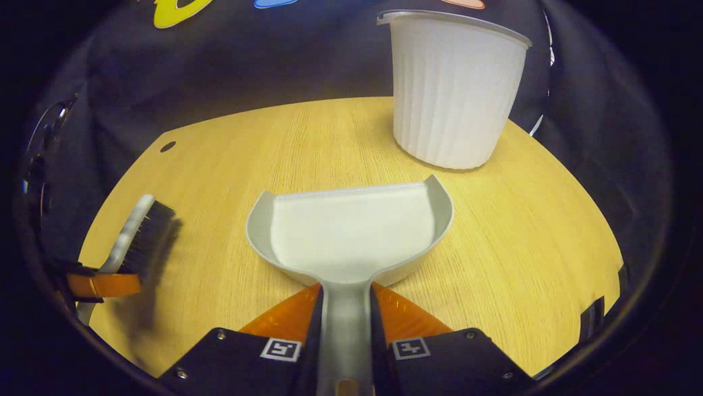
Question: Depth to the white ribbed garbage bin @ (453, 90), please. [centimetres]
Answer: 19.7 centimetres

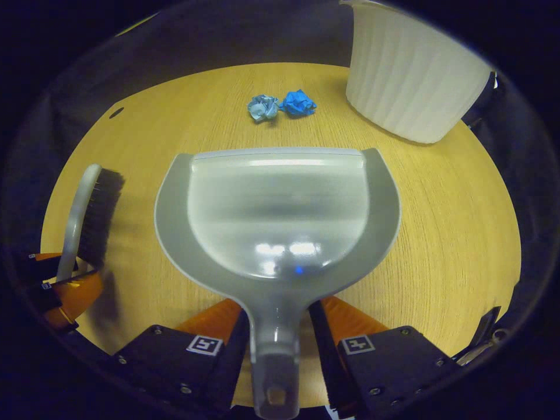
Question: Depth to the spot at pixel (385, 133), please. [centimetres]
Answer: 23.1 centimetres

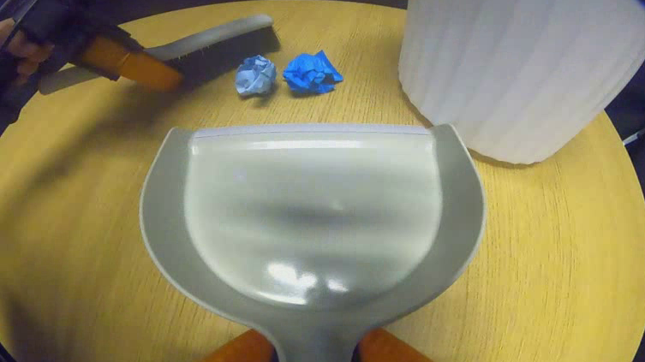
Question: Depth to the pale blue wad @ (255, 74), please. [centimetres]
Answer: 23.5 centimetres

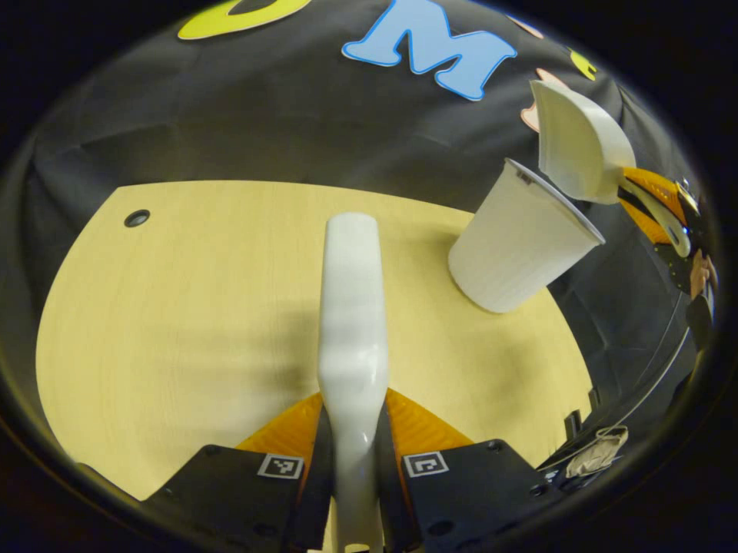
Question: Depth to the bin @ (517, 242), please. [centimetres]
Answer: 28.4 centimetres

